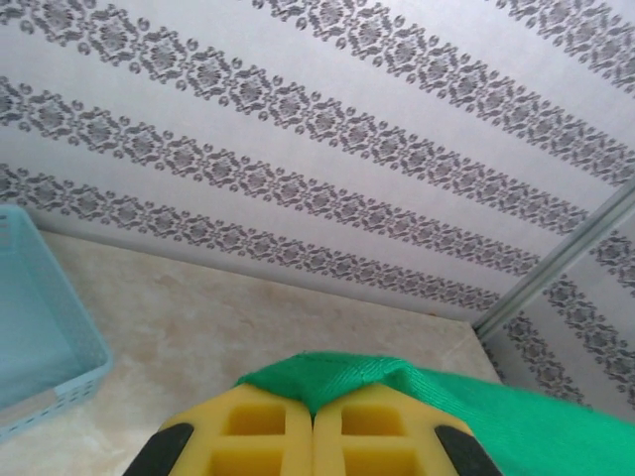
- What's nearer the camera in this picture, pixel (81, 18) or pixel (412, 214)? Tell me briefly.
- The closer one is pixel (81, 18).
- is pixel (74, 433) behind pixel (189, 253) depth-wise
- no
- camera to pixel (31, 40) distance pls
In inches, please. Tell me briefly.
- 18.4in or so.
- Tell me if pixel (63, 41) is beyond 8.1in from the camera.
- yes
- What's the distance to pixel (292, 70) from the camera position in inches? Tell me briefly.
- Depth: 21.2in.
